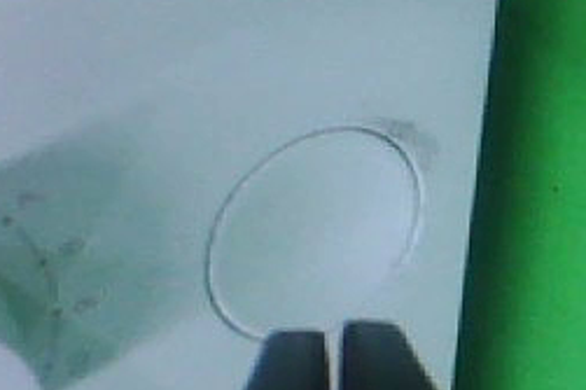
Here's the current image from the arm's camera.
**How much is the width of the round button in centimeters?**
Width-wise, the round button comes in at 3.4 cm.

